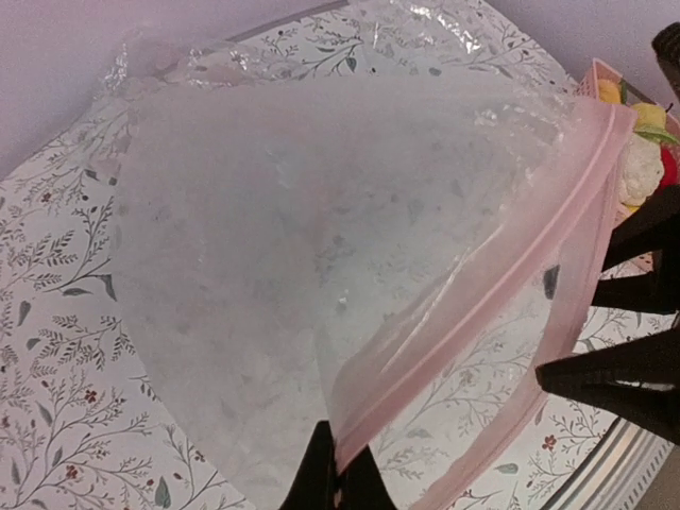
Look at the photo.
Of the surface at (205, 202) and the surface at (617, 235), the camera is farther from the surface at (205, 202).
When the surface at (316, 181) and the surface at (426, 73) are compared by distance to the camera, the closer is the surface at (316, 181).
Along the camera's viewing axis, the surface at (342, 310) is 0.33 m out.
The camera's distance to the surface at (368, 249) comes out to 0.35 m.
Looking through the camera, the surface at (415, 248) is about 0.35 m away.
